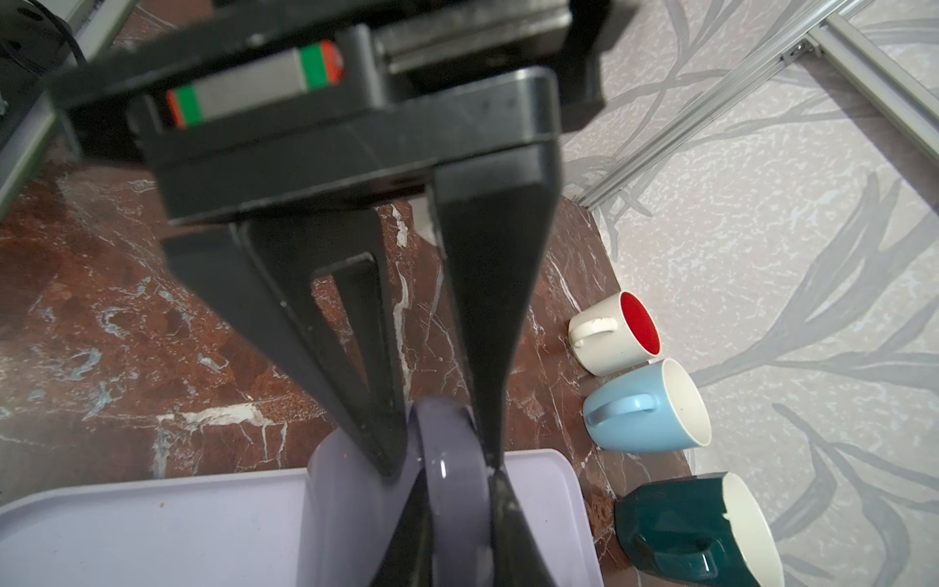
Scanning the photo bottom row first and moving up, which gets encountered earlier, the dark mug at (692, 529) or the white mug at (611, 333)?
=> the dark mug
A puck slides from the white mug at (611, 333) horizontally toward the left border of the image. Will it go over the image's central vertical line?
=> yes
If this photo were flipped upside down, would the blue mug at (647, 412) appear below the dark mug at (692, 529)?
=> yes
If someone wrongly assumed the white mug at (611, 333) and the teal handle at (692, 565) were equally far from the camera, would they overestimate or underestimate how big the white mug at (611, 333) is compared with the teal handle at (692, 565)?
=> underestimate
